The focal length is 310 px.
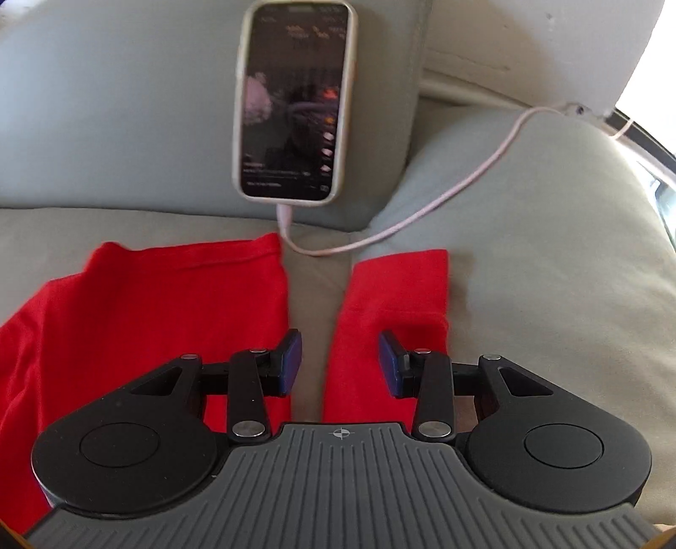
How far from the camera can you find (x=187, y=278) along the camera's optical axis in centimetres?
19.4

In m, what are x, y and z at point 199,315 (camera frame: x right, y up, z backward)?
(-0.093, -0.031, -0.184)

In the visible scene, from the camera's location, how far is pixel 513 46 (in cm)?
27.1

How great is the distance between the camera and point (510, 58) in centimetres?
28.6

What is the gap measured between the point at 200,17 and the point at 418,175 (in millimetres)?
221

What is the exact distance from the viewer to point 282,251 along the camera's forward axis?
0.704 feet

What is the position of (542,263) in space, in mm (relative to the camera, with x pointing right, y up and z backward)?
(121, 2, -167)

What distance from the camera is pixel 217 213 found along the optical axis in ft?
0.826

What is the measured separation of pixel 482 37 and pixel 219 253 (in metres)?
0.366

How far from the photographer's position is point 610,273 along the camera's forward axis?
0.498 feet

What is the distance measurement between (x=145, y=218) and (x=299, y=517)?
0.891 ft

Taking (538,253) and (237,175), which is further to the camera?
(237,175)

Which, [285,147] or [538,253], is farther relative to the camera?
[285,147]

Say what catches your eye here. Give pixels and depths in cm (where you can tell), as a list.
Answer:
- phone (295, 101): 19.5 cm
- cable (409, 220)
- red sleeve (392, 304)

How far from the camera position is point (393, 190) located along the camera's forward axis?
24.3 centimetres

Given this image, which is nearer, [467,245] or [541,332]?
[541,332]

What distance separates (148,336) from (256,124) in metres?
0.162

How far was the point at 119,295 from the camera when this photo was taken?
172 mm
